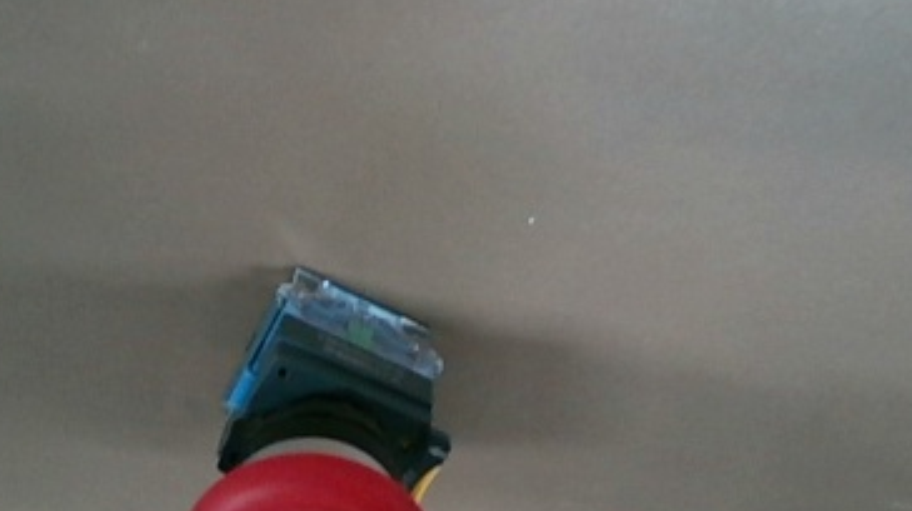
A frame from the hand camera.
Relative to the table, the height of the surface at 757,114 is 0.0 centimetres.
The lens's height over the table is 19.5 centimetres.
